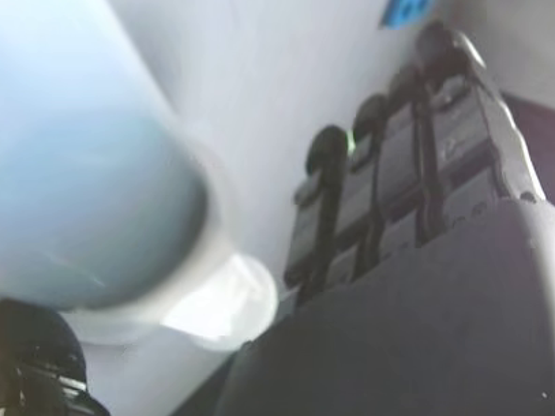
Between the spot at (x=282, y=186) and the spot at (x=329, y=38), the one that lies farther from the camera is the spot at (x=282, y=186).
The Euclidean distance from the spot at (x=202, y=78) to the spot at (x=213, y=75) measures 0.6cm.
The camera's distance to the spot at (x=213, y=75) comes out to 19.8cm.
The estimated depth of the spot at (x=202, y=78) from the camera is 19.5cm.
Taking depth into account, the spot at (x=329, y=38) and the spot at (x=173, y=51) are 10.8cm apart.
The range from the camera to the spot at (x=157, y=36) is 15.9cm.
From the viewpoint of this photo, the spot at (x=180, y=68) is 18.0cm away.
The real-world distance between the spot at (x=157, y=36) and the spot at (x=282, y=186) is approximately 21.1cm.
